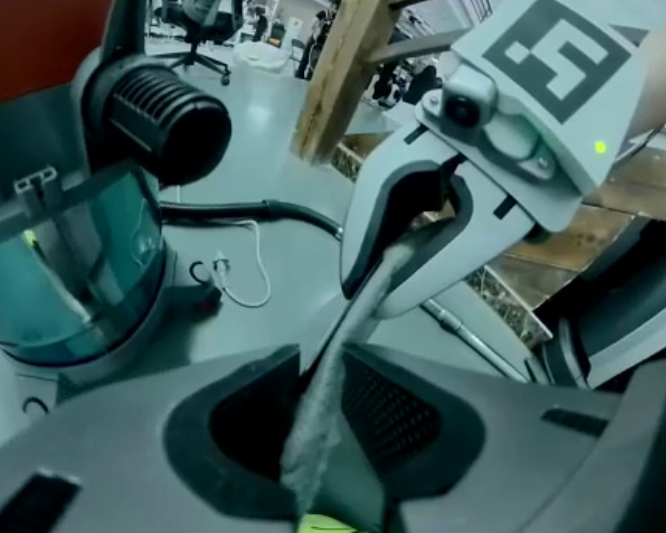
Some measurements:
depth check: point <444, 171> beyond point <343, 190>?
no
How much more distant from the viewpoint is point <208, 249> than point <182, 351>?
about 13.4 cm
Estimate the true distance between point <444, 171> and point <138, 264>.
about 32.4 cm
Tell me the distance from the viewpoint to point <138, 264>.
about 23.2 cm
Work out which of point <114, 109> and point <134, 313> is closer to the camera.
point <114, 109>
